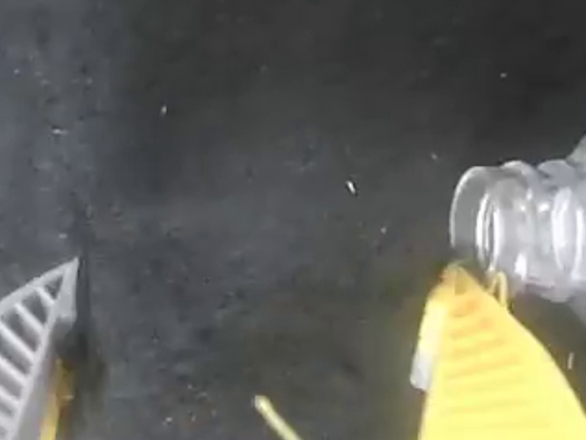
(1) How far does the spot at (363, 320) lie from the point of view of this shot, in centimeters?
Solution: ~15.8 cm
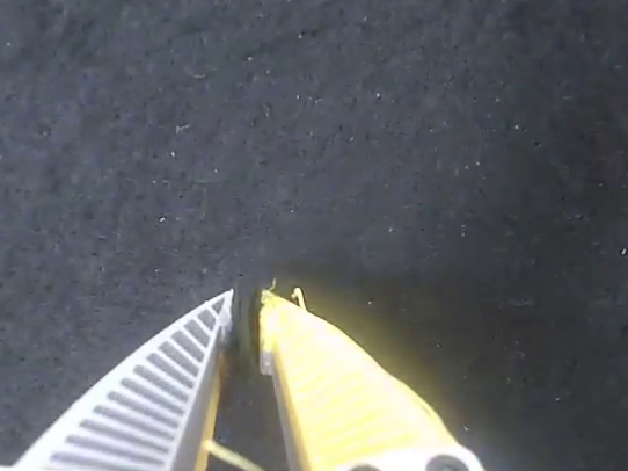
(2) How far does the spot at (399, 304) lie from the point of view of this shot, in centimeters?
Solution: ~14.7 cm
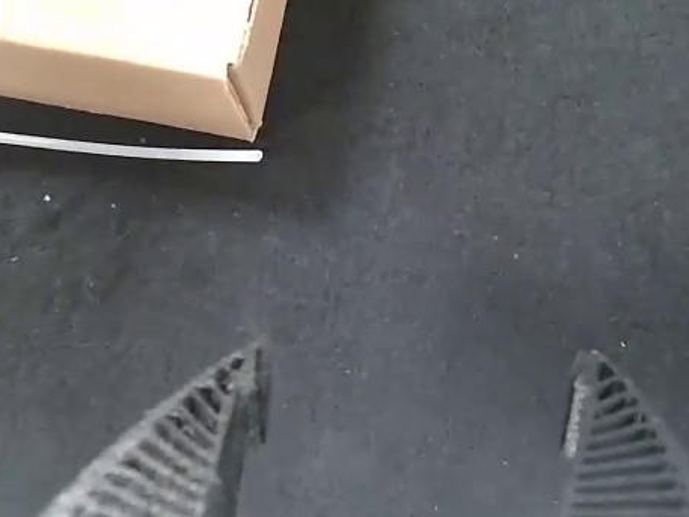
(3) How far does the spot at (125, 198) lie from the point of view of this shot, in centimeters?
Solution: ~21.3 cm
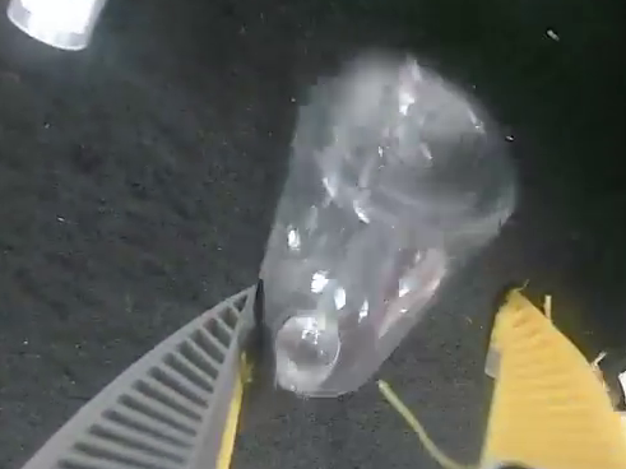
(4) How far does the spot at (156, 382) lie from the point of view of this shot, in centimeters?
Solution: ~9.9 cm
